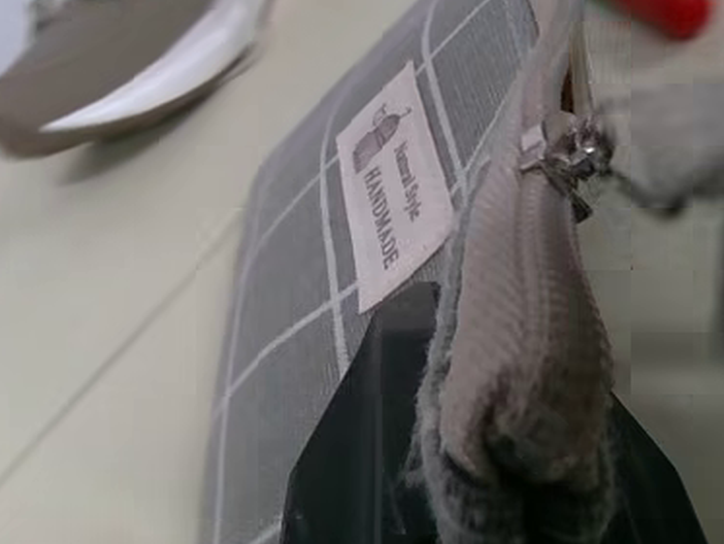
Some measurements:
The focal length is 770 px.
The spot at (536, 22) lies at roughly 11.8 cm from the camera.
